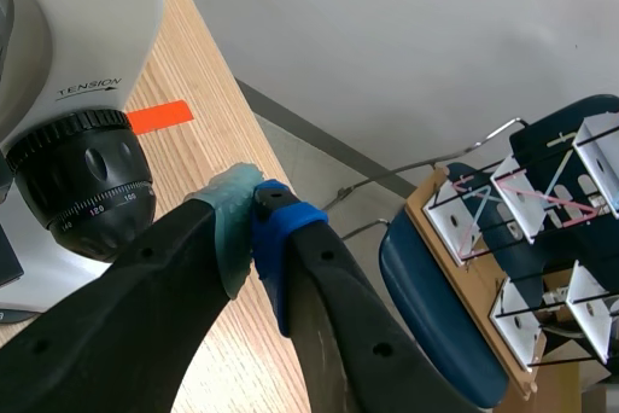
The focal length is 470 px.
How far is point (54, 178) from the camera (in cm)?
19.1
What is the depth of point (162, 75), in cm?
41.1
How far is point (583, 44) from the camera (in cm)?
109.3
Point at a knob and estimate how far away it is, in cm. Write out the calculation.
Pixel: (82, 184)
Edge pixels: (32, 211), (147, 162)
Size in pixels = √((147 - 32)² + (211 - 162)²) = 125 px
Actual size ≈ 5.2 cm
Depth = focal length · actual size / size in pixels = 470 · 5.2 / 125 = 19.6 cm
